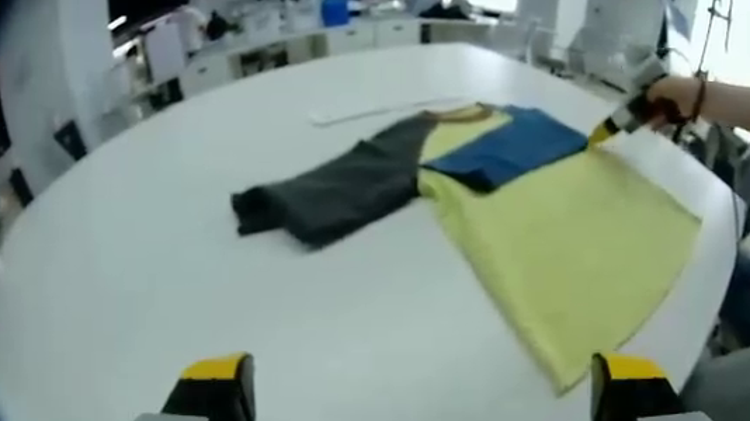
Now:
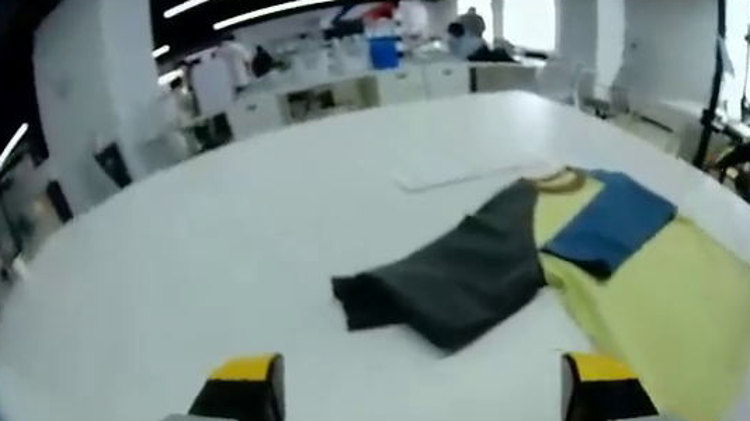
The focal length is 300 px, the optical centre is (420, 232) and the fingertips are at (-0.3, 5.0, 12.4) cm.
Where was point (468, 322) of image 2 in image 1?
[330, 221]
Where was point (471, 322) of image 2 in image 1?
[333, 221]
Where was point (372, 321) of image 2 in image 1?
[258, 227]
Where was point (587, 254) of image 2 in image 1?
[467, 168]
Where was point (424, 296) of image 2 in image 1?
[300, 202]
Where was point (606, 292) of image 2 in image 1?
[483, 204]
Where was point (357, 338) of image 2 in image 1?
[244, 242]
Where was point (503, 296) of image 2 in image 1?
[370, 201]
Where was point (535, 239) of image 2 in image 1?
[420, 158]
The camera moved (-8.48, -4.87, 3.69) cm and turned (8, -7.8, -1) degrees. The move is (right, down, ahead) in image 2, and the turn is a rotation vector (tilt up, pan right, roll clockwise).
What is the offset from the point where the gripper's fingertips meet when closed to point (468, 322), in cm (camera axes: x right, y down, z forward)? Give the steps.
Match in image 1: (330, 221)
Lens distortion: small
With the camera's turn undone = (330, 221) rotated by (-8, 7.8, 1) degrees = (373, 262)
Shift in x = 373 - 468 = -95 px
Pixels from centre = 373 - 420 = -47 px
Depth = (focal length · move right - pixels from centre · move ahead) / shift = (300 · (-8.48) - (-47) · 3.69) / (-95) = (-2544 - (-173.43)) / (-95) = -2370.57 / (-95) = 25.0 cm
Right of the camera ≈ 4.2 cm
Down from the camera ≈ 7.8 cm
From the fingertips = (right, down, depth) - fingertips = (4.2, 7.8, 25.0) - (-0.3, 5.0, 12.4) = (4.5, 2.8, 12.6) cm
Between the fingers? no
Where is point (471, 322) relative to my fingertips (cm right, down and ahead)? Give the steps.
Match in image 1: (333, 221)
Lens distortion: small
With the camera's turn undone = (333, 221) rotated by (-8, 7.8, 1) degrees = (375, 262)
Shift in x = 375 - 471 = -96 px
Pixels from centre = 375 - 420 = -45 px
Depth = (focal length · move right - pixels from centre · move ahead) / shift = (300 · (-8.48) - (-45) · 3.69) / (-96) = (-2544 - (-166.05)) / (-96) = -2377.95 / (-96) = 24.8 cm
Right of the camera ≈ 4.4 cm
Down from the camera ≈ 7.7 cm
From the fingertips = (right, down, depth) - fingertips = (4.4, 7.7, 24.8) - (-0.3, 5.0, 12.4) = (4.7, 2.7, 12.4) cm
Between the fingers? no
